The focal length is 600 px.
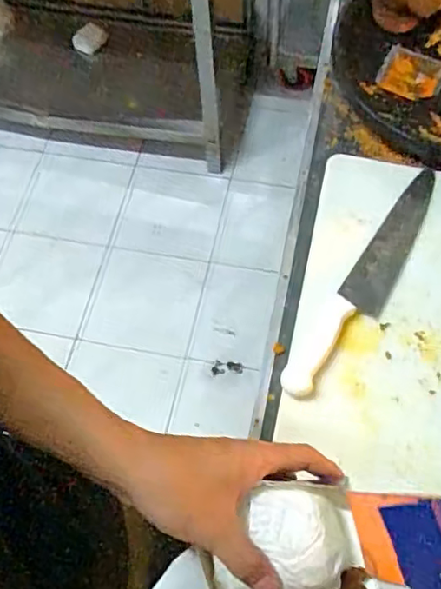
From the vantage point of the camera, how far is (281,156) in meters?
1.901

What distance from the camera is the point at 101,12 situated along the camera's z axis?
6.207 ft

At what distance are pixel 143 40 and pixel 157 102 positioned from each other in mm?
179

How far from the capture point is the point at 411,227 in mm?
752

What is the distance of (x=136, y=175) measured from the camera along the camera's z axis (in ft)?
6.095

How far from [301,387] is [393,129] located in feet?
1.325

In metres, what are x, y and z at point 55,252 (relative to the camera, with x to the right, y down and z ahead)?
(-0.497, -0.119, 1.834)

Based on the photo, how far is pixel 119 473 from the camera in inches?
14.53

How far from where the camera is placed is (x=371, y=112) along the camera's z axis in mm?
835

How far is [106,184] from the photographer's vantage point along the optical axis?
6.084ft

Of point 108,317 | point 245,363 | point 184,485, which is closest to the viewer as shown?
point 184,485

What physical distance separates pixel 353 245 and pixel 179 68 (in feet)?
3.845

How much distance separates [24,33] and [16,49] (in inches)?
2.17

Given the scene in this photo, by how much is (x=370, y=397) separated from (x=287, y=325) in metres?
0.127

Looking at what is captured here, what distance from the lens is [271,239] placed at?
1761 mm

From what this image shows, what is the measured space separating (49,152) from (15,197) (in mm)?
177

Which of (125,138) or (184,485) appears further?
(125,138)

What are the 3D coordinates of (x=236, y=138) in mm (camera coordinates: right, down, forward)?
(50, -450, 1793)

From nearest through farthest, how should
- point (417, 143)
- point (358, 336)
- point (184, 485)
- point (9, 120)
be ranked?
point (184, 485) < point (358, 336) < point (417, 143) < point (9, 120)

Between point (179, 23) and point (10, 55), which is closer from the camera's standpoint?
point (179, 23)

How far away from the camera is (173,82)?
1.743 m

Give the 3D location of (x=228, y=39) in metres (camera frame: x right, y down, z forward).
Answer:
(0.031, -0.847, 2.084)
